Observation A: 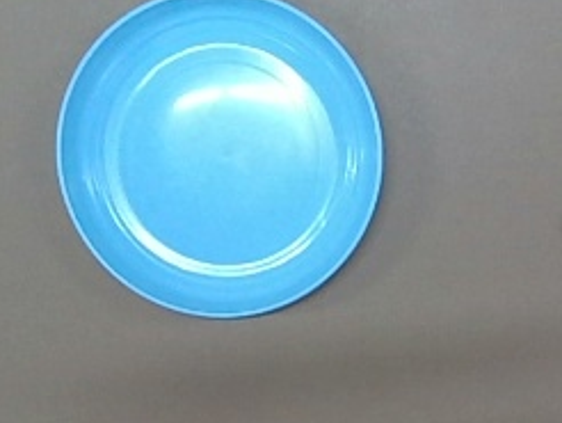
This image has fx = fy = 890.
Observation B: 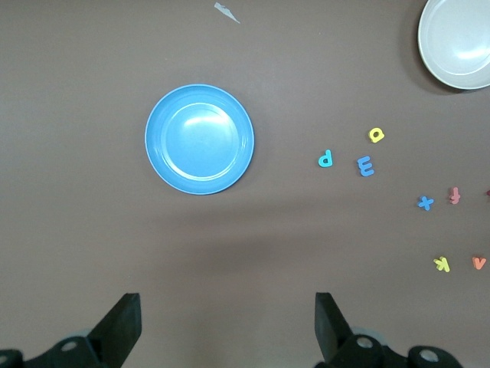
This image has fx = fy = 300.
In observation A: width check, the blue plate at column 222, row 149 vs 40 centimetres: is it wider no
